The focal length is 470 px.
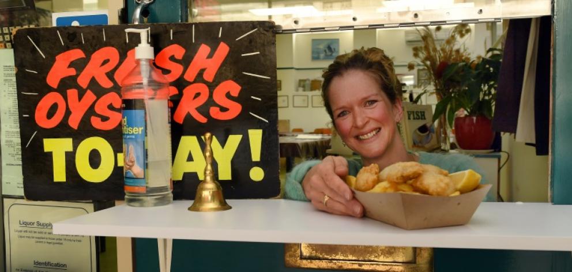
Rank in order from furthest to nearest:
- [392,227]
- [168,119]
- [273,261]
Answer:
[273,261], [168,119], [392,227]

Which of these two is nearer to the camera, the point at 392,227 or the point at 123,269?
the point at 392,227

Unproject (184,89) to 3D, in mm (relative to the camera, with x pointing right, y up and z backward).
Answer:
(-253, 117, -1175)

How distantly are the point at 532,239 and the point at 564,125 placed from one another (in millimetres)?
443

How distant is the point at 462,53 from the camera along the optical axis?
141 cm

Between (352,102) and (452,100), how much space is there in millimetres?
414

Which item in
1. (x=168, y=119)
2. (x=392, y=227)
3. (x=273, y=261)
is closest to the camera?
(x=392, y=227)

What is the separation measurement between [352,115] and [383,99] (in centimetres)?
8

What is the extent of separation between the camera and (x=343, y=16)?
1129 millimetres

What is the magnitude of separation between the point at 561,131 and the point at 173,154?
2.97ft

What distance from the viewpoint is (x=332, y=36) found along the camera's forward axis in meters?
1.28

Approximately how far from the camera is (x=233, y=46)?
3.80 ft

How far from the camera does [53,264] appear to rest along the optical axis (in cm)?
137

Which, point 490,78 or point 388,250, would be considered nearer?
point 388,250

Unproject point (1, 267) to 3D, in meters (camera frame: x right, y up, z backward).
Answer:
(-0.85, -0.39, -1.42)

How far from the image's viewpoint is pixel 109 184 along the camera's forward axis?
1186 millimetres

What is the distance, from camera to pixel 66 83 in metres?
1.20

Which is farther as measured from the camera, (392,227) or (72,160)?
(72,160)

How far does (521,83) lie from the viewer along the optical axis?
133 cm

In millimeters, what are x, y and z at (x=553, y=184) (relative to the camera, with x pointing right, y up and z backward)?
(604, -108, -1066)

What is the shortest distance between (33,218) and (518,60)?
145cm

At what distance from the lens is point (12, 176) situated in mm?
1370

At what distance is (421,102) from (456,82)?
0.17 metres
